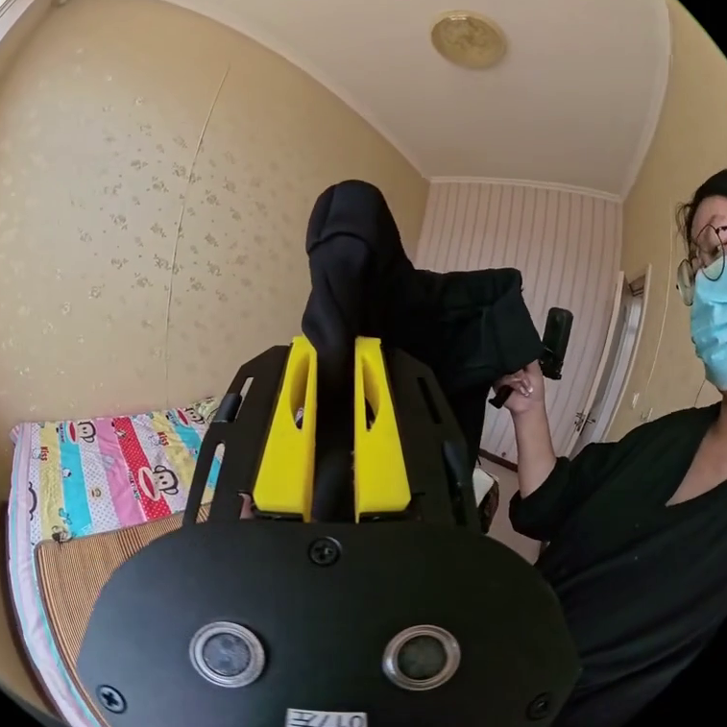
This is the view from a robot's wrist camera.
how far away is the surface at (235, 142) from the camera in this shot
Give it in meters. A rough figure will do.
1.16 m
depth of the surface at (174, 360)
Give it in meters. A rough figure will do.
1.42 m
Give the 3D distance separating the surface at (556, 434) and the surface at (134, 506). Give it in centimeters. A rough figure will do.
344 cm
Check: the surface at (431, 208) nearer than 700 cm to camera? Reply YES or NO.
YES
